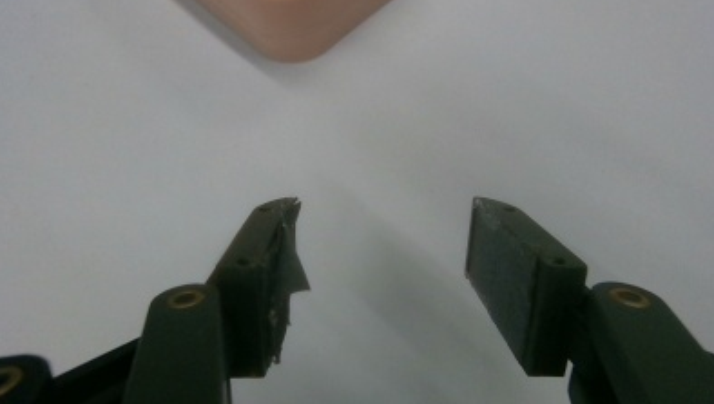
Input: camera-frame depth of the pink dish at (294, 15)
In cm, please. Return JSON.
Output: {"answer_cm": 14.4}
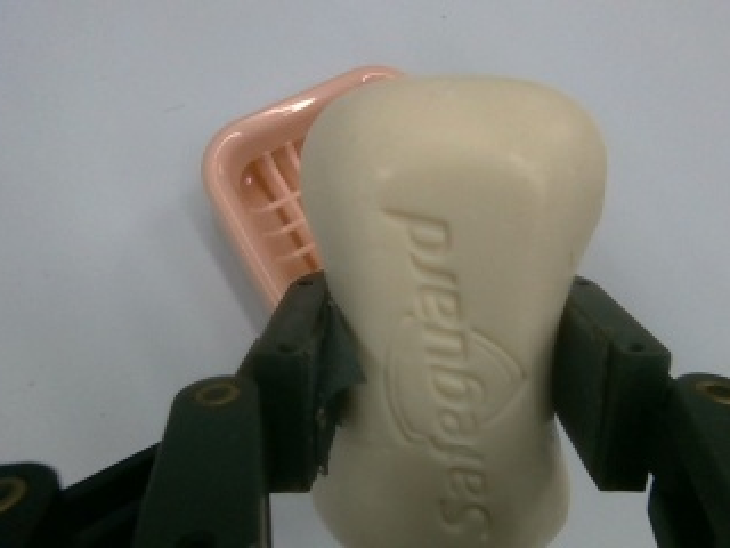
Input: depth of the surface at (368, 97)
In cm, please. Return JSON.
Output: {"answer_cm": 8.1}
